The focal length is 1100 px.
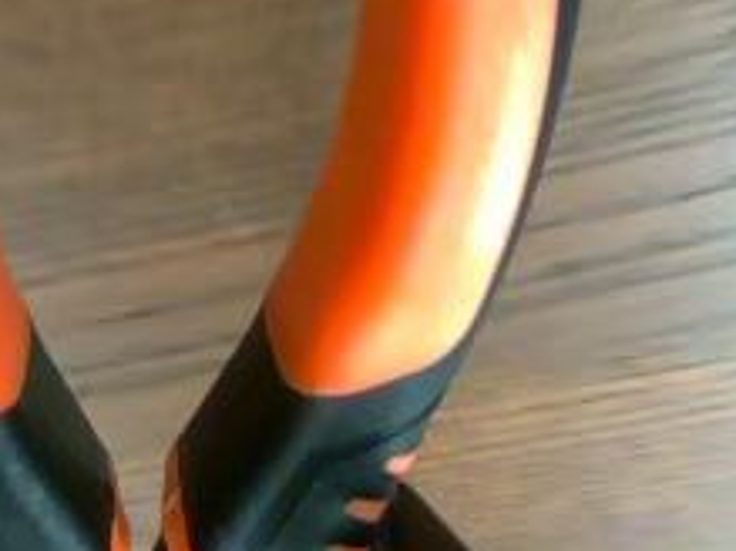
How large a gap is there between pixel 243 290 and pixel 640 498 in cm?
7.2

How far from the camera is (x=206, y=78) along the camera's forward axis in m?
0.128

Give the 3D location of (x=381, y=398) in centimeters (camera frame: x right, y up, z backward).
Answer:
(0.1, -0.8, -7.3)

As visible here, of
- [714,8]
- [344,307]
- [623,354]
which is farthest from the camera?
[623,354]

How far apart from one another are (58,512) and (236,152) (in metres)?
0.068

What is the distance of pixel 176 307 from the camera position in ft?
0.475

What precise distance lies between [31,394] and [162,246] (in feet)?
0.229

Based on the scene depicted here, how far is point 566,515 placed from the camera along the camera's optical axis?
17.7 centimetres

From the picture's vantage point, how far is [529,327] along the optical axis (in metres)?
0.157

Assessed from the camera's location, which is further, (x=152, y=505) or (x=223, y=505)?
(x=152, y=505)

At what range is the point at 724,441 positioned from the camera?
0.571 feet

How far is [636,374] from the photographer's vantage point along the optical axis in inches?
6.48

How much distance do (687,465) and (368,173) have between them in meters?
0.121

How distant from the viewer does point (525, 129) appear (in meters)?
0.068

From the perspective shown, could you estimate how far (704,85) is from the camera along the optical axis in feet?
0.463

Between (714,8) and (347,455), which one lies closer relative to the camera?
(347,455)

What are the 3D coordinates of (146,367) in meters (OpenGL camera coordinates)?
(-0.031, -0.013, -0.149)

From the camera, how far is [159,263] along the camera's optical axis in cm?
14.1

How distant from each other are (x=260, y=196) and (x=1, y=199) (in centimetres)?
3.3

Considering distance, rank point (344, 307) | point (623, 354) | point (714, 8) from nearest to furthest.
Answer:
point (344, 307) → point (714, 8) → point (623, 354)

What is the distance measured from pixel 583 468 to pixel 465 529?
2.0cm

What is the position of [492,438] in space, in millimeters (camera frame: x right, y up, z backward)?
(17, -23, -166)
